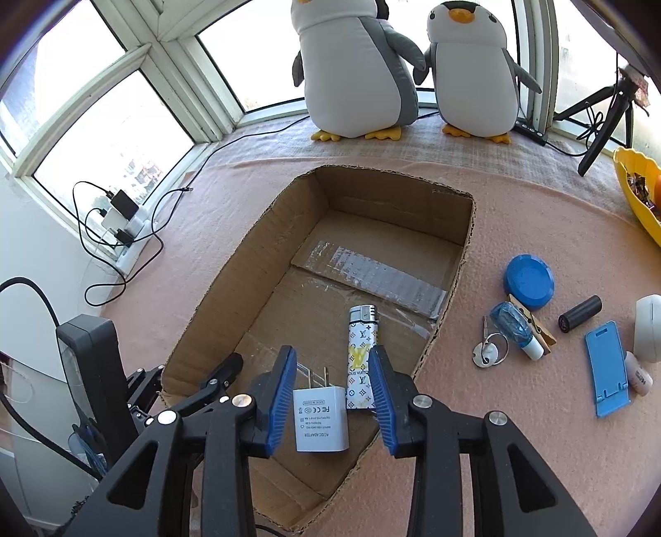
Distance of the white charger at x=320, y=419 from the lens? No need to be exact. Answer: 15 centimeters.
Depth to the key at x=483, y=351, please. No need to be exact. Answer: 17 centimeters.
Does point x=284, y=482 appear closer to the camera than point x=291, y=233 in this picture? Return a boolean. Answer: True
